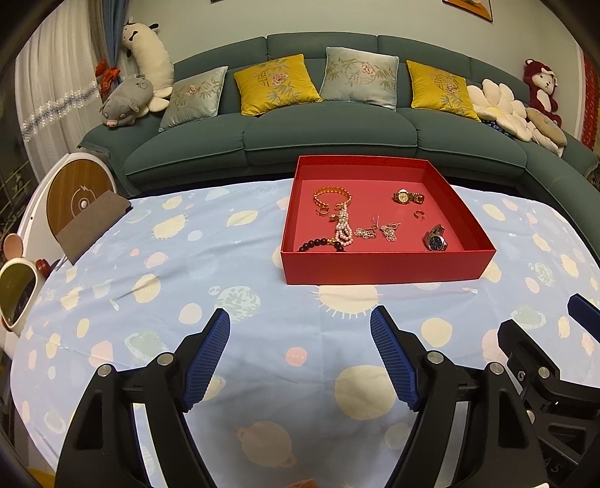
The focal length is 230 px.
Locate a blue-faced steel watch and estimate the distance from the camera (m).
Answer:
(435,240), 0.260 m

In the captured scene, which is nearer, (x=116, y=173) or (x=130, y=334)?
(x=130, y=334)

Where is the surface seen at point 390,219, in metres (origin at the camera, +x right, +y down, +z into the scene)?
(0.129, -0.047, 0.317)

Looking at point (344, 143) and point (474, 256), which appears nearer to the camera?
point (474, 256)

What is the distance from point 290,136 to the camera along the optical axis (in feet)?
2.654

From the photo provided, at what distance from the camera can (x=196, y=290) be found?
0.251 m

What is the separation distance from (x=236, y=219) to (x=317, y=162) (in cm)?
16.9

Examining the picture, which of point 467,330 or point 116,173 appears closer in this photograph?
point 467,330

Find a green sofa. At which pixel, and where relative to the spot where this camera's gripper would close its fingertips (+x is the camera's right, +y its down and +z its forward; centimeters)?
(319, 131), offset (6.8, -48.8, 66.4)

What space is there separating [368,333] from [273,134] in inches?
32.76

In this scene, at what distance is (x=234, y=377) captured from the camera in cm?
17.8

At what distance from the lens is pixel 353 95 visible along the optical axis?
3.236ft

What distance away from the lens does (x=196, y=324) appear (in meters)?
0.219

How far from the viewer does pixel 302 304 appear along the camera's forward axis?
229 mm

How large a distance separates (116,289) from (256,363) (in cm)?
24.1

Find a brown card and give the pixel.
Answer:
[94, 229]

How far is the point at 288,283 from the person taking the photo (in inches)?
9.64

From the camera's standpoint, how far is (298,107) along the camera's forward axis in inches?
37.16

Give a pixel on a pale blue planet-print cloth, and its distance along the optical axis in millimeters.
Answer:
(188, 263), 283 millimeters

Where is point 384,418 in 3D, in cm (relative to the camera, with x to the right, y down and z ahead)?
(6.6, 13.2, 14.2)

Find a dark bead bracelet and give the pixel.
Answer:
[318,243]

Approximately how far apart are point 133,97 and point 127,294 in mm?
1262

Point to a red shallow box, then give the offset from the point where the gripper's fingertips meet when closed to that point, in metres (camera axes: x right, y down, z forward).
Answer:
[386, 267], offset (0.083, -0.020, 0.085)
